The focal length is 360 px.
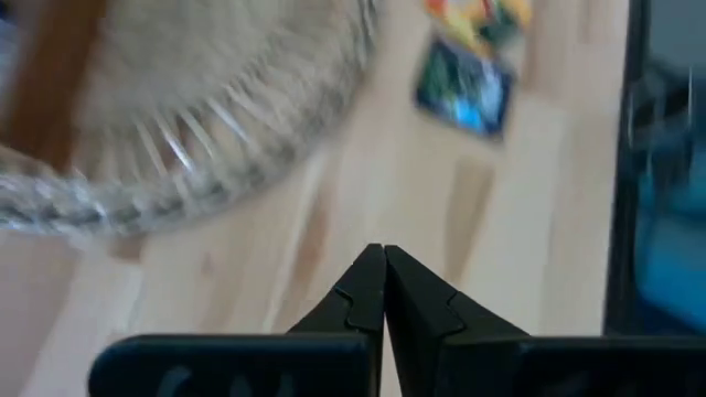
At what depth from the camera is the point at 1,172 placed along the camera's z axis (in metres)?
0.207

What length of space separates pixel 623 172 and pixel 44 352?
1.353 feet

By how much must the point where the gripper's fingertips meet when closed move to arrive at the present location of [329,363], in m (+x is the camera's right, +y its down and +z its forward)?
(-0.013, -0.003, -0.075)

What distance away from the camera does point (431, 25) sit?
0.289m

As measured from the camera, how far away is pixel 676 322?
0.262 m

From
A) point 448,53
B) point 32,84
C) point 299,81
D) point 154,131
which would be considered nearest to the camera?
point 32,84

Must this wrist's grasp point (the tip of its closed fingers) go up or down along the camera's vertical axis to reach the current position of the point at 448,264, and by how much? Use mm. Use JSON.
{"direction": "down", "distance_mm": 24}

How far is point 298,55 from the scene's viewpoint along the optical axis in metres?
0.259

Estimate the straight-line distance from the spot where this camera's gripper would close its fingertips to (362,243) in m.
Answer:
0.130

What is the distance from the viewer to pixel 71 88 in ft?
0.710

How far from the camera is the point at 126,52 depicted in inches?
9.32

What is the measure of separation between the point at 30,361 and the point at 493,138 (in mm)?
324

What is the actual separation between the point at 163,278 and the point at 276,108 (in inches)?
5.12

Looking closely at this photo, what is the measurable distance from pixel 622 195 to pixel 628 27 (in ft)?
0.550

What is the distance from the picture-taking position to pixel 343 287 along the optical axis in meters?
0.076

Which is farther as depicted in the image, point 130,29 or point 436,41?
point 436,41

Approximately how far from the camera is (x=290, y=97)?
250 millimetres

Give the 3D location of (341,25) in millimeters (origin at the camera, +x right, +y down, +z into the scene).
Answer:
(-11, -132, 268)

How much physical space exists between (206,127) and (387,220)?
13.6 centimetres

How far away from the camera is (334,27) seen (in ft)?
0.877

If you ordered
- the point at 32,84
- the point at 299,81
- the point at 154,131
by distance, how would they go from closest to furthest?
the point at 32,84, the point at 154,131, the point at 299,81

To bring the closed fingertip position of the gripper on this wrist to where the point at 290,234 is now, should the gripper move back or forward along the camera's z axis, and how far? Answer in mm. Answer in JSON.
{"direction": "forward", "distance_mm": 123}

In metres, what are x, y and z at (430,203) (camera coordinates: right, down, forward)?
(0.053, 0.001, 0.254)

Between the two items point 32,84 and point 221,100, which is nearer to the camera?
point 32,84

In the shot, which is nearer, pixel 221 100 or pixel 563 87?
pixel 221 100

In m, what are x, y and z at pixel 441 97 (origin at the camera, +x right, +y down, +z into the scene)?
(0.065, -0.080, 0.273)

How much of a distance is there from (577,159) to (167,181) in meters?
0.303
